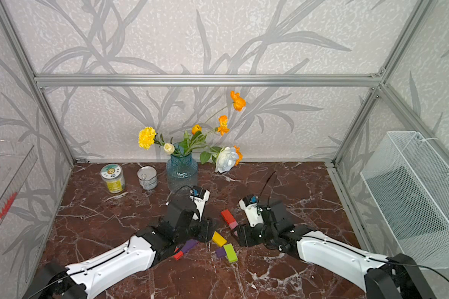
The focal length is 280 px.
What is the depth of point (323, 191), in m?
1.14
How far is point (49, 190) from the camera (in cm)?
111.2
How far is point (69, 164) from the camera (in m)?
1.25
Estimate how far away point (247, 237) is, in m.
0.81
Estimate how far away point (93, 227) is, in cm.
102.4
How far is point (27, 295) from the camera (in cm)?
45.4
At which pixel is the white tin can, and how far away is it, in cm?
(147, 174), 110.7 cm
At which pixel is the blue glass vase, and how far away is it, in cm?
(182, 171), 103.7 cm
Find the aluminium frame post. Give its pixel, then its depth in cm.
(53, 123), 108.0 cm
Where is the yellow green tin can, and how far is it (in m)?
(113, 174), 1.070 m
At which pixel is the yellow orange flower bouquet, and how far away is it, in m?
(226, 158), 0.851 m
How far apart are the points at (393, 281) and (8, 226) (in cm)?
100.2
